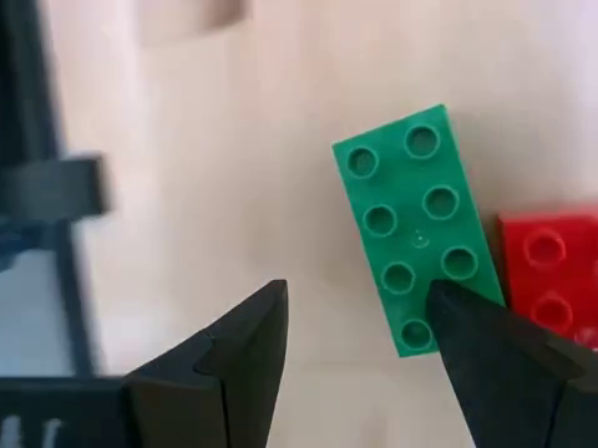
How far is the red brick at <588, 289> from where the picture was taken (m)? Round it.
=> 0.09
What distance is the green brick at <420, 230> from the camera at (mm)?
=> 94
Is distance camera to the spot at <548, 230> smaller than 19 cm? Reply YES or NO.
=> YES
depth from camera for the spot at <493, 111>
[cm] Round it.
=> 9
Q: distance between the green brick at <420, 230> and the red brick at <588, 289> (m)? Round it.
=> 0.04
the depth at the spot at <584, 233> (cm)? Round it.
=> 9
